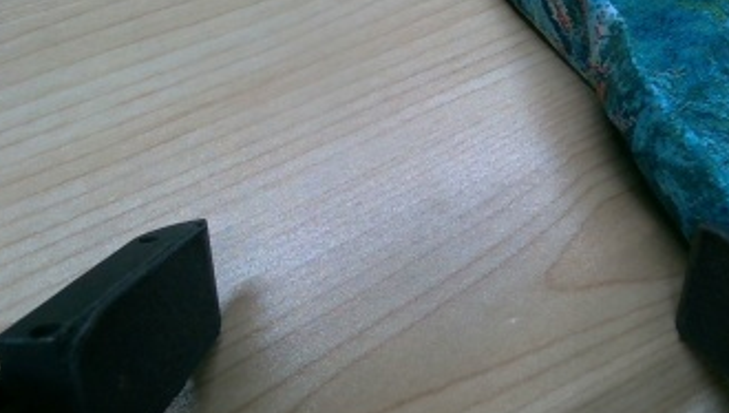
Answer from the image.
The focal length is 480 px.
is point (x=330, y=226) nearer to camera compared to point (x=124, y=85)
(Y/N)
Y.

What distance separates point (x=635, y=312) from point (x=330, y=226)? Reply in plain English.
approx 6.6 cm

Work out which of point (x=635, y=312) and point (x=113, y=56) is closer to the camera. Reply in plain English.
That would be point (x=635, y=312).

